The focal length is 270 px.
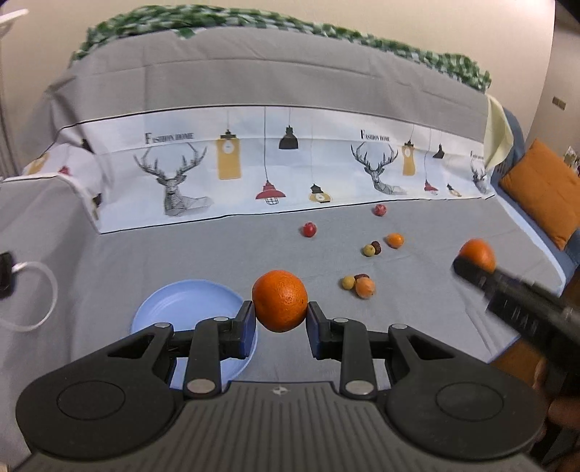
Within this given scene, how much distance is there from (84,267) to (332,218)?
576mm

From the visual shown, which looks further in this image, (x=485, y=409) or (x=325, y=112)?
(x=325, y=112)

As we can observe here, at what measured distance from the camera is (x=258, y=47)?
0.557m

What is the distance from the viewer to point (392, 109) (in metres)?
0.734

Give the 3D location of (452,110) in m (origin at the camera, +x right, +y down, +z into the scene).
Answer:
(0.657, -0.507, 0.795)

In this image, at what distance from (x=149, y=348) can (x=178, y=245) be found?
1.611ft

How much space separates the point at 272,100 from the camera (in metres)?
0.633

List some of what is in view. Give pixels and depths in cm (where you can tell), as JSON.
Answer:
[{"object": "light blue plate", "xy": [181, 304], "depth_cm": 42.0}, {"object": "white cable", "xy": [55, 290]}, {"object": "dark date", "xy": [376, 247], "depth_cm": 58.7}, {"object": "small orange fruit", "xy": [394, 239], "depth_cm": 60.5}, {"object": "orange cushion", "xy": [547, 192]}]

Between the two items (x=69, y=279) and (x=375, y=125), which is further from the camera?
(x=375, y=125)

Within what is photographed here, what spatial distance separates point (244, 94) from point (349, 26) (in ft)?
1.603

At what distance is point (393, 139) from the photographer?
31.04 inches

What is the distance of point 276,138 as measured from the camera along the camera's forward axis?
26.83 inches

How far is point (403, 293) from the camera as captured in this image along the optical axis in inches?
19.97

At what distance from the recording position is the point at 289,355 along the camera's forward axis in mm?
388

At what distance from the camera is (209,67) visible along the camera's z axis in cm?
54.7

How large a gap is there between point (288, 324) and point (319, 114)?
68.4 cm

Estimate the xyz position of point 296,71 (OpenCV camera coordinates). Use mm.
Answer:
(37, -452, 612)

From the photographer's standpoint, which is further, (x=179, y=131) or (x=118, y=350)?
(x=179, y=131)
